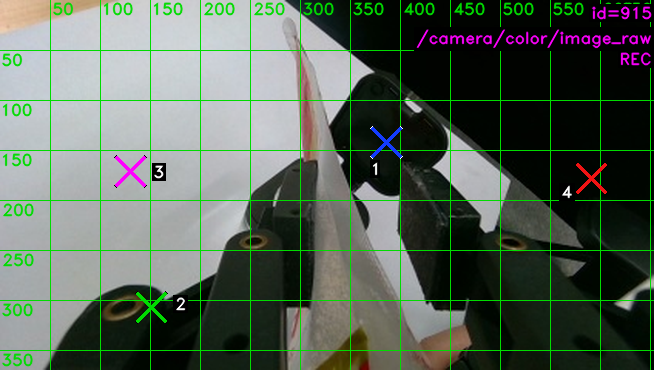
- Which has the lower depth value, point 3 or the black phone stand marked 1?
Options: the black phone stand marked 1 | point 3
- the black phone stand marked 1
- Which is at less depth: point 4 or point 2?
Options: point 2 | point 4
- point 2
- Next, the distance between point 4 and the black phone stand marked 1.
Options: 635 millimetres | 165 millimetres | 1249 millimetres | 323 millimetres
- 1249 millimetres
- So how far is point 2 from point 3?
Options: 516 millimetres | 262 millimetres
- 262 millimetres
